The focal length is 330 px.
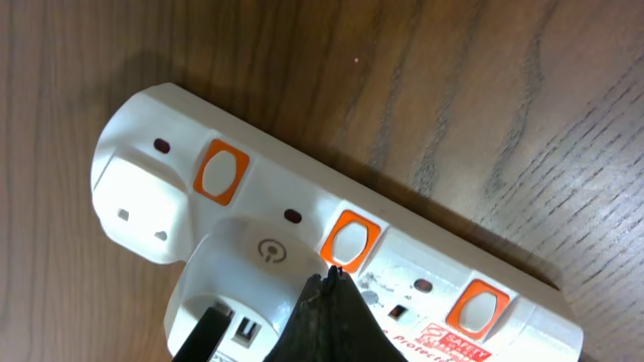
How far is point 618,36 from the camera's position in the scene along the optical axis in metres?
0.095

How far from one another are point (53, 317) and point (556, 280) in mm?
351

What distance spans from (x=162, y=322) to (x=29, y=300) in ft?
0.424

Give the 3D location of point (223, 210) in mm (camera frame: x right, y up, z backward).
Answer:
(-37, -12, -126)

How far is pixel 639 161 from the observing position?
4.25 inches

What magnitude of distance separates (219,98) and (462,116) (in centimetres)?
9.5

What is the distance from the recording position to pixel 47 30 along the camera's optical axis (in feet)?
0.461

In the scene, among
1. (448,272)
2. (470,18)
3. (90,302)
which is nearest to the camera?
(470,18)

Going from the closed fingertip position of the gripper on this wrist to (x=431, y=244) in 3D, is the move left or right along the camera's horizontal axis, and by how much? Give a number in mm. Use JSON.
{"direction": "right", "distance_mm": 42}

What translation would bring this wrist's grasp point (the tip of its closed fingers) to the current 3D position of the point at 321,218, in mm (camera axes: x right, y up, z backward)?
(1, 20, -28)

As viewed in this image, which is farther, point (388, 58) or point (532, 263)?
point (532, 263)

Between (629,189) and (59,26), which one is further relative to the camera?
(59,26)

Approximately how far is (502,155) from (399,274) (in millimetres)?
58

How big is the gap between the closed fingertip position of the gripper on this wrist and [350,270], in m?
0.035

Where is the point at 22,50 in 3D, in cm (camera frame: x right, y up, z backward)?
(-13.6, 5.9, -14.9)

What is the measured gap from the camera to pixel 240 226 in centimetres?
10.7

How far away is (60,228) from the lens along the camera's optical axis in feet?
0.674

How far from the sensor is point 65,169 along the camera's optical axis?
0.586 ft

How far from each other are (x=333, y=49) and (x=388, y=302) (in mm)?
100

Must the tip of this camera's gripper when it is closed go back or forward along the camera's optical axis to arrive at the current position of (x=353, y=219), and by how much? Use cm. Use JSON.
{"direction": "forward", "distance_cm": 2.7}

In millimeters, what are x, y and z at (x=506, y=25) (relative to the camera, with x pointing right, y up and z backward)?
(59, 48, -101)

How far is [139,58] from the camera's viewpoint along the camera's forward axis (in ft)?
0.446

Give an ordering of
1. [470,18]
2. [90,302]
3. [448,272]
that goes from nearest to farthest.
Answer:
[470,18] < [448,272] < [90,302]

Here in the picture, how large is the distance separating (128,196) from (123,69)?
56mm

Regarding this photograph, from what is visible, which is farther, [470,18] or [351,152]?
[351,152]

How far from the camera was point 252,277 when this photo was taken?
0.099 meters

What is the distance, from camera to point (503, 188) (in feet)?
0.405
